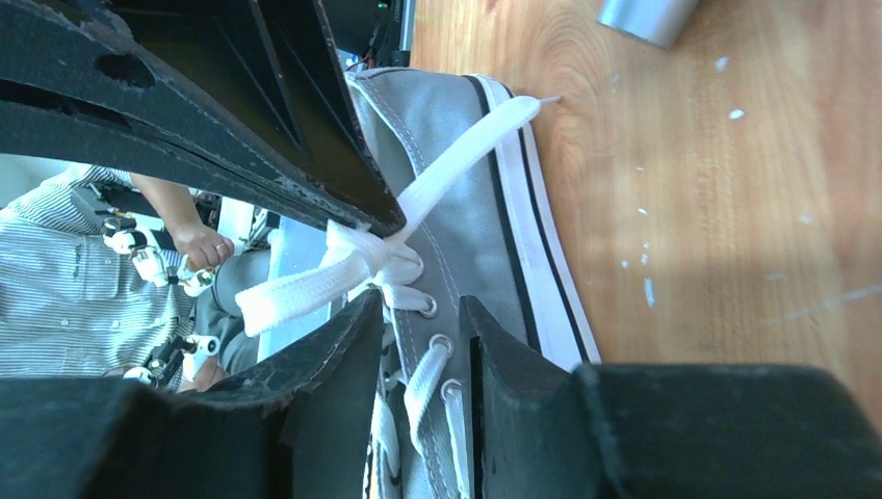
### Current distance from fingertips to the grey eyelet strip at (442, 348), in m?
0.019 m

